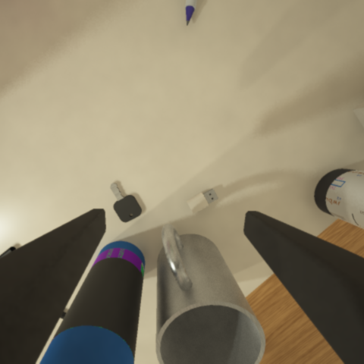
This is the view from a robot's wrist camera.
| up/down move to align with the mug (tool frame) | Down: 124 millimeters |
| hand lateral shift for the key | Left: 47 millimeters |
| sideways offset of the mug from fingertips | Right: 33 millimeters |
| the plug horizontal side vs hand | Right |
